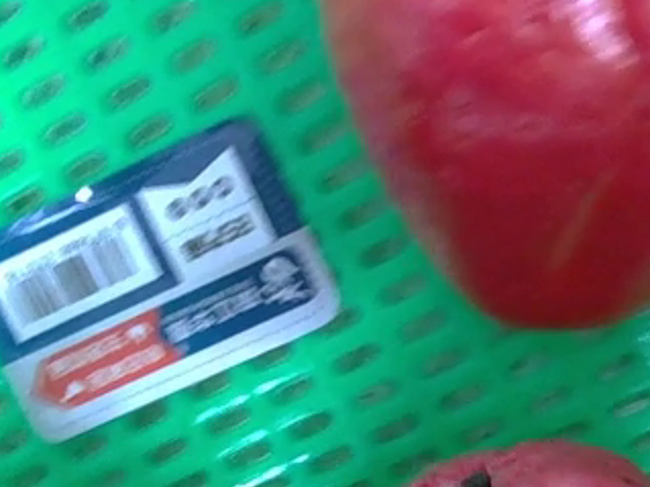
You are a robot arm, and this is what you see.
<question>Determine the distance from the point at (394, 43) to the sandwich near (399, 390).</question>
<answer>No sandwich in view, so I can't say.</answer>
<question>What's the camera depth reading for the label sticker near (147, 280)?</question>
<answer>I'd say 12.9 centimeters.</answer>
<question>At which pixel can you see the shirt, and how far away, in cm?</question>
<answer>The camera can't see the shirt from here.</answer>
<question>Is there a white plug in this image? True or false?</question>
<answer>False.</answer>
